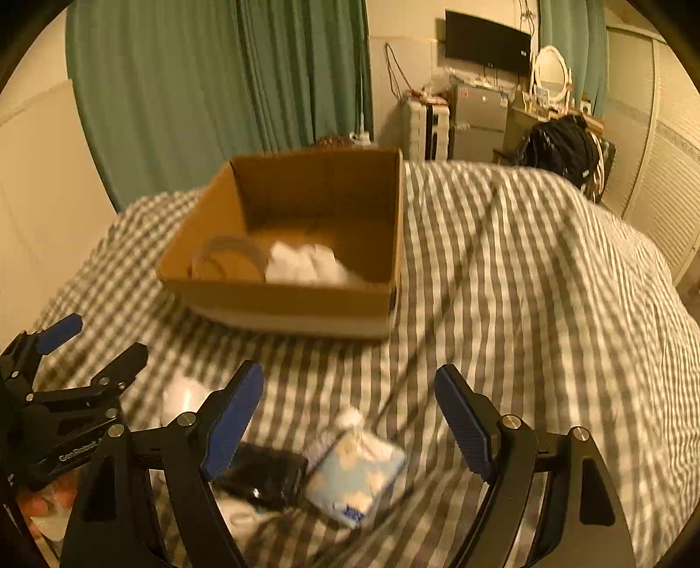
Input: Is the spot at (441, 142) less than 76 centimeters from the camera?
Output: no
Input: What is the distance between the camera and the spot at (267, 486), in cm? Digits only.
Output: 15
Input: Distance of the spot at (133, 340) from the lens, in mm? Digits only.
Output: 223
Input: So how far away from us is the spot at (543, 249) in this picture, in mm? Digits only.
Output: 242
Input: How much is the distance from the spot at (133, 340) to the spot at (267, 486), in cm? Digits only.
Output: 21
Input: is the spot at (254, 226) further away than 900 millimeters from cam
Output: no
